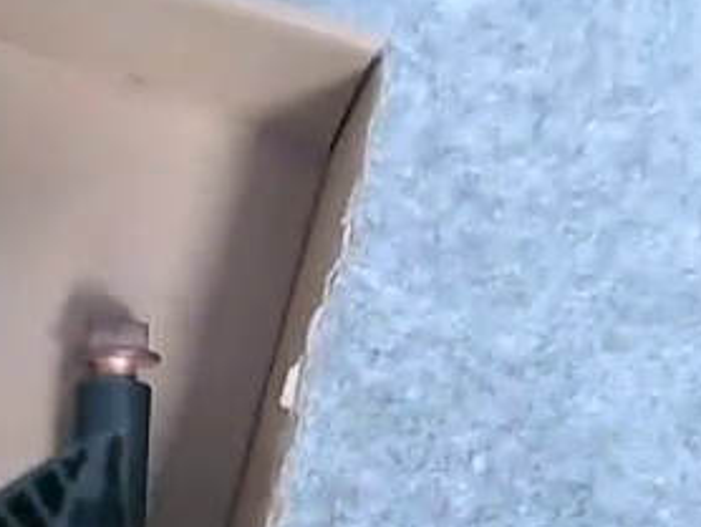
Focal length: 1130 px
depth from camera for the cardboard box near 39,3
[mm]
261 mm.
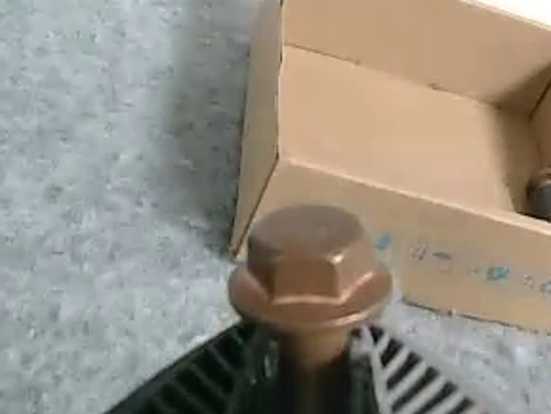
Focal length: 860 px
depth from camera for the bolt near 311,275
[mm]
111 mm.
